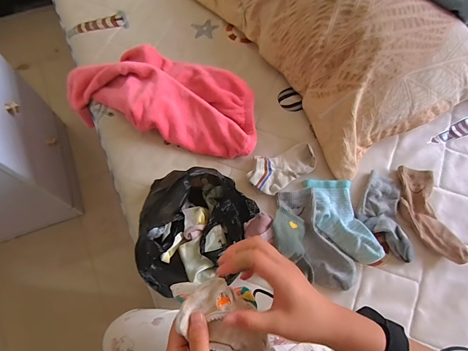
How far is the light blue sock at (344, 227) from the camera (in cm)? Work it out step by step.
Edge pixels: (320, 179), (363, 264)
Real size ~ 18.2 cm
Size in the image = sqrt((363 - 320)**2 + (264 - 179)**2) = 95 px
Focal length ~ 300 px
Depth = focal length * real size / size in the image = 300 * 18.2 / 95 = 57.5 cm
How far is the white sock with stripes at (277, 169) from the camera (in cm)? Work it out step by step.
Edge pixels: (248, 180), (316, 160)
Real size ~ 14.7 cm
Size in the image = sqrt((316 - 248)**2 + (180 - 160)**2) = 71 px
Depth = focal length * real size / size in the image = 300 * 14.7 / 71 = 62.1 cm
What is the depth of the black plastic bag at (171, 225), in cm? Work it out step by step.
Edge pixels: (230, 178), (139, 274)
Real size ~ 22.9 cm
Size in the image = sqrt((230 - 139)**2 + (274 - 178)**2) = 132 px
Depth = focal length * real size / size in the image = 300 * 22.9 / 132 = 52.0 cm
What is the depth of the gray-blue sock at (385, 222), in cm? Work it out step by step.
Edge pixels: (375, 171), (395, 256)
Real size ~ 17.0 cm
Size in the image = sqrt((395 - 375)**2 + (256 - 171)**2) = 87 px
Depth = focal length * real size / size in the image = 300 * 17.0 / 87 = 58.6 cm
